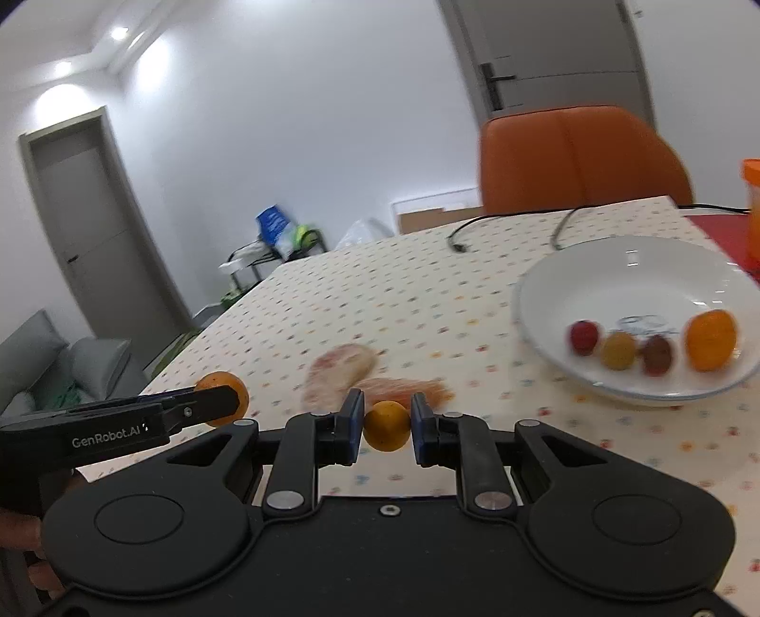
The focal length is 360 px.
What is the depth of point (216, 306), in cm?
271.0
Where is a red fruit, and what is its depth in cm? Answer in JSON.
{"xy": [583, 336], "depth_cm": 21.8}
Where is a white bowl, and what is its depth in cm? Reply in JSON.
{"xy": [594, 279], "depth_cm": 28.0}
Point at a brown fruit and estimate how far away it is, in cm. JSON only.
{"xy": [657, 354], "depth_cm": 17.8}
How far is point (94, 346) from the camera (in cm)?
137.6
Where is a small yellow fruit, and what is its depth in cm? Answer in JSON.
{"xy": [387, 425], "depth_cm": 11.8}
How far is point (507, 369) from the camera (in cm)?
24.8
